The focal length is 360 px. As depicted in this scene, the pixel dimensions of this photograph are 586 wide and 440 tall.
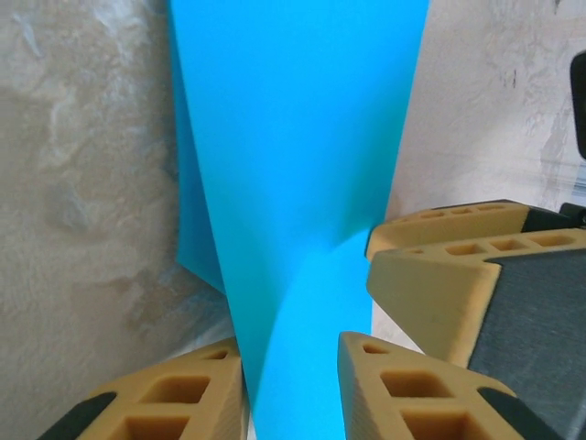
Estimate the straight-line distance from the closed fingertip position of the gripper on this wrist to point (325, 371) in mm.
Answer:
64

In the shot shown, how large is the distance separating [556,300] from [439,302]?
28mm

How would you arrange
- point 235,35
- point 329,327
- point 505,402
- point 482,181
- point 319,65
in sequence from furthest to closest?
1. point 482,181
2. point 329,327
3. point 319,65
4. point 235,35
5. point 505,402

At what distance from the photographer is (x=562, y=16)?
0.833 ft

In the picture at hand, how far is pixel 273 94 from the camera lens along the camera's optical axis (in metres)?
0.094

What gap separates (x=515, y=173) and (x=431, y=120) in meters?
0.165

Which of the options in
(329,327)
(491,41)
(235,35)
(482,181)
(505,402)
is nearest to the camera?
(505,402)

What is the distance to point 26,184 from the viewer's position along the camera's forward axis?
0.208ft

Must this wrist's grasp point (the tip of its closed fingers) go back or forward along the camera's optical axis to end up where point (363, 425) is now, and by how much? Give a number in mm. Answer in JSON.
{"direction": "back", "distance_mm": 29}

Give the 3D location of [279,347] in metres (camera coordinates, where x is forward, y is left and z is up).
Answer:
(0.118, 0.003, -0.043)

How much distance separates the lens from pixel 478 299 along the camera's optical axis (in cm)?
9.2

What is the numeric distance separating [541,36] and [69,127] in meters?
0.288

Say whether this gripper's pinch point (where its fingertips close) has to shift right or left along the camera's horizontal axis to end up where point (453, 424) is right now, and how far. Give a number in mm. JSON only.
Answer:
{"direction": "right", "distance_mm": 27}

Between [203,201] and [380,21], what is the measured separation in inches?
3.34

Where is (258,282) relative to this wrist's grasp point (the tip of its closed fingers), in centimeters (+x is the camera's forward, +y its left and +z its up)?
(1.1, 1.0, 1.5)

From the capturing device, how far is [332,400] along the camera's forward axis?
155mm

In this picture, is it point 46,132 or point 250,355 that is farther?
point 250,355

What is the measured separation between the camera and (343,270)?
0.460ft

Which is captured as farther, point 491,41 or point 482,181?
point 482,181

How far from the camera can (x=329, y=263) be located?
132 millimetres

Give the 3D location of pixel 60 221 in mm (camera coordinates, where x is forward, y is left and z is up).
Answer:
(69, 44, -1)

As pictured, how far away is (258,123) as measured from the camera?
0.093 m

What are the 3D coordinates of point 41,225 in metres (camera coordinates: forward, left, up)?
(0.067, 0.047, -0.002)

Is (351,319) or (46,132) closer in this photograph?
(46,132)

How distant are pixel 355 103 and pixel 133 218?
8.0cm

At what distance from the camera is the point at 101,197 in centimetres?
7.3

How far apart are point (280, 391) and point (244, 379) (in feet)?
0.161
